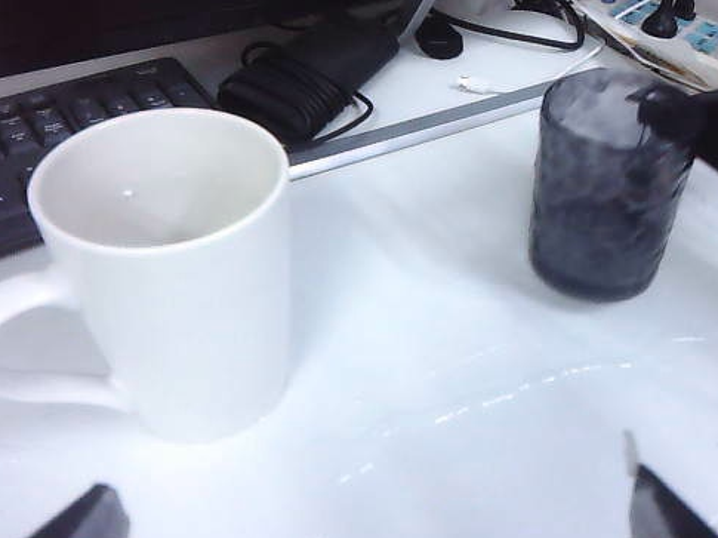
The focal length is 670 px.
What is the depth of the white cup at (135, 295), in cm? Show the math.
Real span ≈ 12.2 cm
Edges: (109, 405), (182, 110)
Apparent span = √((182 − 109)² + (405 − 110)²) = 304 px
Depth = focal length × real span / apparent span = 670 × 12.2 / 304 = 26.9 cm
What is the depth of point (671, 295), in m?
0.386
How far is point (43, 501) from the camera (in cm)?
27.0
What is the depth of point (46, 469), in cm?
28.0
